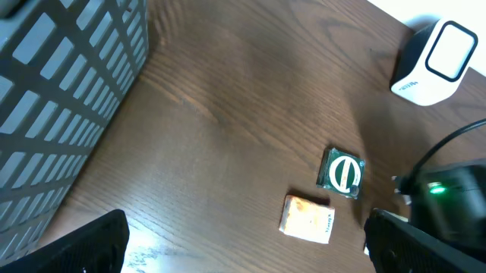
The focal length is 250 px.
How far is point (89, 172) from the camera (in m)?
0.322
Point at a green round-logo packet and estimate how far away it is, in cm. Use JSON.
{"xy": [343, 173], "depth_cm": 38.1}
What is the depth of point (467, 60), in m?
0.402
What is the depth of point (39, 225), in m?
0.266
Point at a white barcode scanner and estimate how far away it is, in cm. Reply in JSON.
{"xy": [433, 61], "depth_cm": 39.7}
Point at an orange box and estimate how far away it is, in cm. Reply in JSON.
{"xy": [307, 220], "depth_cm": 35.0}
